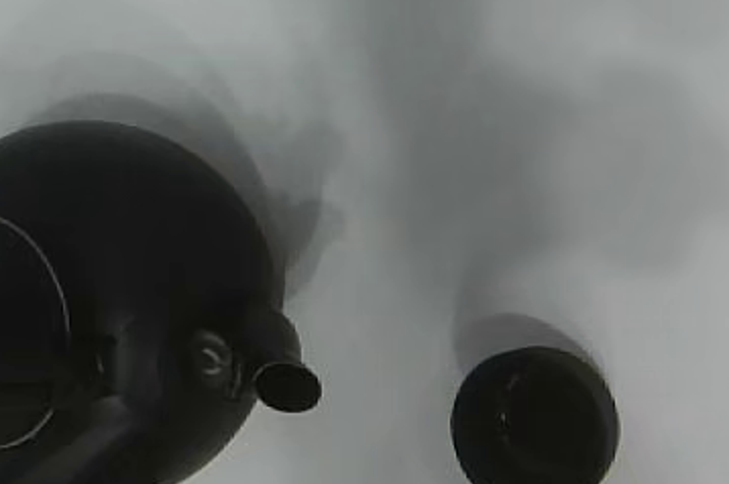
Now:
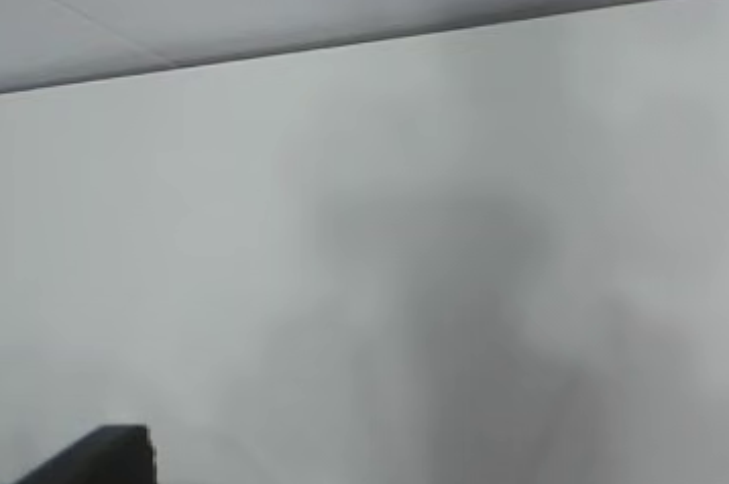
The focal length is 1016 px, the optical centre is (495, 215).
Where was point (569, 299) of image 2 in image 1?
out of view
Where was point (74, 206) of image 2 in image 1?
out of view
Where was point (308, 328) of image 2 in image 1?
out of view
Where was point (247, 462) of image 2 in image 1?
[161, 27]
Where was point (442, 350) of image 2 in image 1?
out of view
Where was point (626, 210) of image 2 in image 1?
out of view
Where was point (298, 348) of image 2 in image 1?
out of view
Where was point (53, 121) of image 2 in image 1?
out of view
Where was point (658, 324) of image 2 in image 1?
out of view
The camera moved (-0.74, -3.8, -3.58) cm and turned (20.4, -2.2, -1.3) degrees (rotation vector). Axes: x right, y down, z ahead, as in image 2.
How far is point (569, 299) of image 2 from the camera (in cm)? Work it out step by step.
Same point in image 1: out of view, so can't triangulate
Depth: about 39.8 cm
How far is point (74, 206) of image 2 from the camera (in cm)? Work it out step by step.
Same point in image 1: out of view, so can't triangulate
Depth: about 52.1 cm
